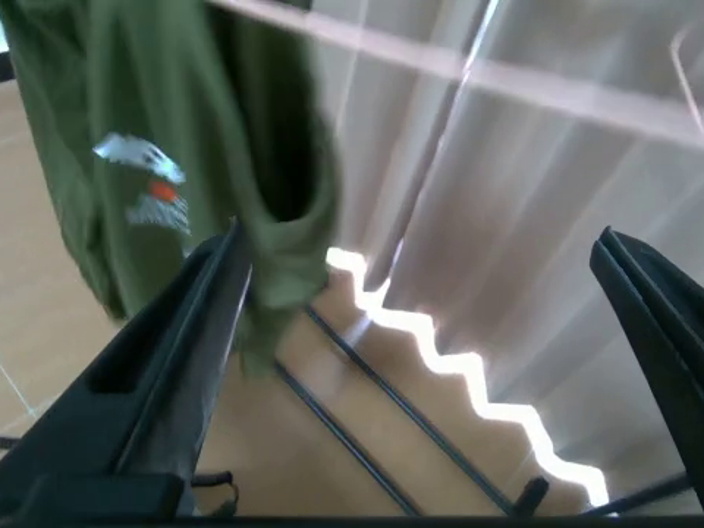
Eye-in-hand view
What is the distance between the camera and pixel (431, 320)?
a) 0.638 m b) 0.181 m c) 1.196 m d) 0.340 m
c)
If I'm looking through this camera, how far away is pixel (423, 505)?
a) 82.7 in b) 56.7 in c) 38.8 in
c)
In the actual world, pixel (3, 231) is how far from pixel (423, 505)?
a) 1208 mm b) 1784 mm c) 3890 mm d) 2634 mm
a)
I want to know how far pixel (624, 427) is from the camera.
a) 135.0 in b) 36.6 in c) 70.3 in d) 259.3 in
b)
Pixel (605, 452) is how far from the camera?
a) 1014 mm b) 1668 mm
a)
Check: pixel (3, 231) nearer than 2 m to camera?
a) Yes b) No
a)
